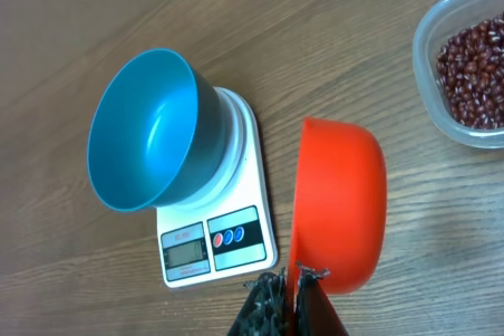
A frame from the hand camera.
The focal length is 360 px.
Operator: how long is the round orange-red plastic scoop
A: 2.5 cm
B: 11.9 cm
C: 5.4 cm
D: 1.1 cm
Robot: C: 5.4 cm
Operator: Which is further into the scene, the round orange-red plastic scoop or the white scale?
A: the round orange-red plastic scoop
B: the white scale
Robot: B: the white scale
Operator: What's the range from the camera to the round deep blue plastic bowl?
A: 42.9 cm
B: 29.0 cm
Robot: A: 42.9 cm
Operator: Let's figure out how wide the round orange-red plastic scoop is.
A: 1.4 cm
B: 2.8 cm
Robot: B: 2.8 cm
